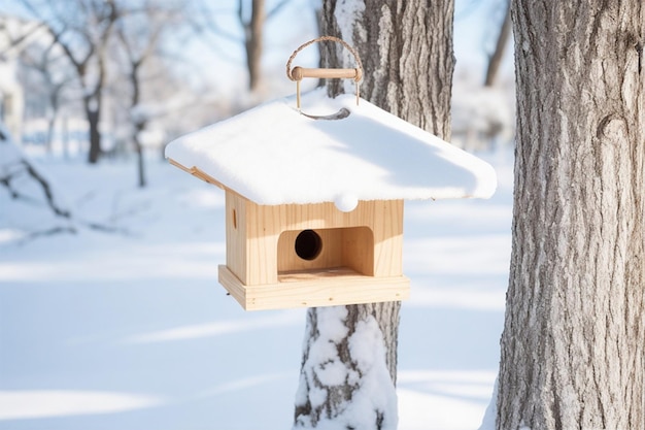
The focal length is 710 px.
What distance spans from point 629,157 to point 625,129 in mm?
89

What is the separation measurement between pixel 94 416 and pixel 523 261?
2.94m

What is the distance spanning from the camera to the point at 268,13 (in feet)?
44.0

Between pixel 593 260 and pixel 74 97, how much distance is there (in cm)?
3433

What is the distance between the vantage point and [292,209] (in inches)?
86.1

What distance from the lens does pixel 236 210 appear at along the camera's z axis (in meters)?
2.37

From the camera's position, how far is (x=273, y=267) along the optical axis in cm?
219

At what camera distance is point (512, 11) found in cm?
237

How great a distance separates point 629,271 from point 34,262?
751cm

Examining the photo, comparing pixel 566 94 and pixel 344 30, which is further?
pixel 344 30

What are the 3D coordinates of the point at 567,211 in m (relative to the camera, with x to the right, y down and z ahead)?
(0.78, -0.01, 2.26)

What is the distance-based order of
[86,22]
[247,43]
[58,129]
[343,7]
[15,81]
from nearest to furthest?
[343,7] < [247,43] < [86,22] < [15,81] < [58,129]

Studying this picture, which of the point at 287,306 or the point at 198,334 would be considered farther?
the point at 198,334

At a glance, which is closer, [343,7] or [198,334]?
[343,7]

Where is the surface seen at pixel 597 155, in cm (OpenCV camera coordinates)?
(86, -19, 221)

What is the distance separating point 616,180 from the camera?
7.30 ft

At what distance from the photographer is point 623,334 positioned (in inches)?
91.0

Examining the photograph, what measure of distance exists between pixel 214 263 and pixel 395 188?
21.3 ft

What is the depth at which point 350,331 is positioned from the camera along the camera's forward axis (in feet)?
10.2

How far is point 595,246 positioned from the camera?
225 cm

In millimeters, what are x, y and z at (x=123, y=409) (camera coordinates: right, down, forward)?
(-1218, 1190, 4328)

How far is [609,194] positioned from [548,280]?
0.34 m

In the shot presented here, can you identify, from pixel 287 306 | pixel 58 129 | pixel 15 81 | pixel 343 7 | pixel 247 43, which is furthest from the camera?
pixel 58 129
